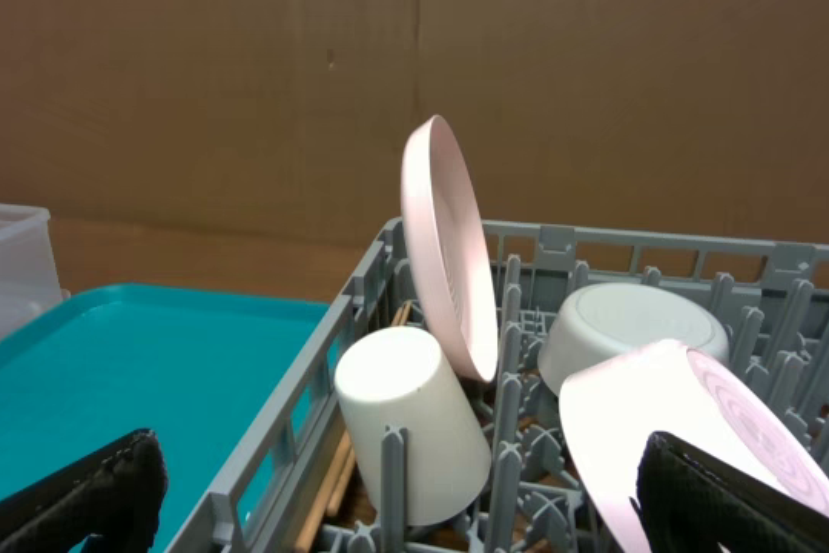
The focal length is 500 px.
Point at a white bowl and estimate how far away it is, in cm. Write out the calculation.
Pixel: (616, 315)
Opposite edges: (546, 345), (710, 313)
Size in the image = √((710 - 546)² + (345 - 313)²) = 167 px
Actual size ≈ 10.2 cm
Depth = focal length · actual size / size in the image = 500 · 10.2 / 167 = 30.5 cm
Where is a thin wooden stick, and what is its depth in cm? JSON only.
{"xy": [333, 469], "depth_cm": 28.6}
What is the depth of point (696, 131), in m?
0.509
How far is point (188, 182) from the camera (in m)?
0.690
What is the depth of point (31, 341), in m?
0.446
